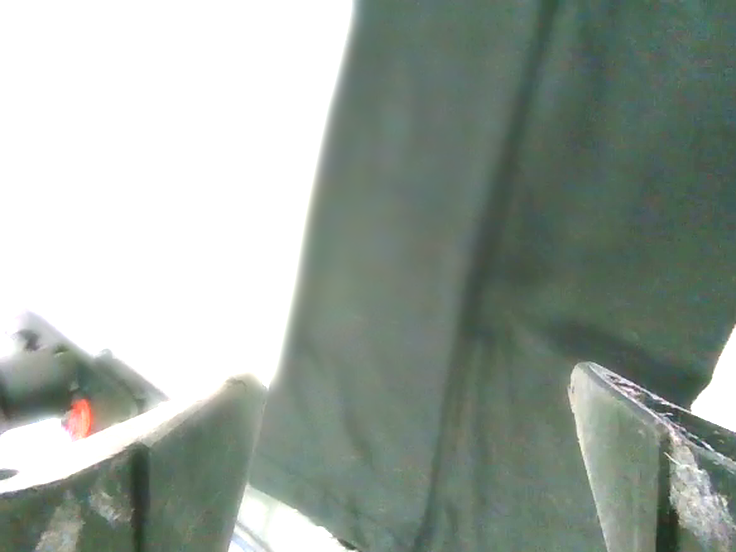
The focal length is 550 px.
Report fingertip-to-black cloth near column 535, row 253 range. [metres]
about 0.149 metres
